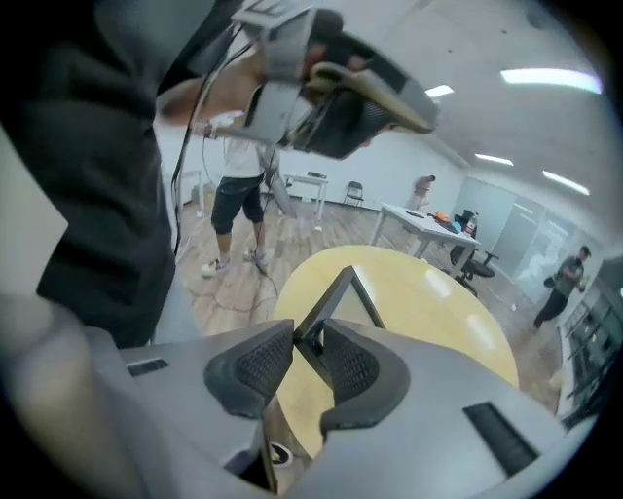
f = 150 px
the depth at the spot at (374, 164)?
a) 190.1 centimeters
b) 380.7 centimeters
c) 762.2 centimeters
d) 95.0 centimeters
b
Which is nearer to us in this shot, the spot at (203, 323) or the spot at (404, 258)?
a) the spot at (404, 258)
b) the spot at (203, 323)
a
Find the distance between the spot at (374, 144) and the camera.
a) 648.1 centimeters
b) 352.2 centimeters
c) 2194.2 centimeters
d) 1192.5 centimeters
b
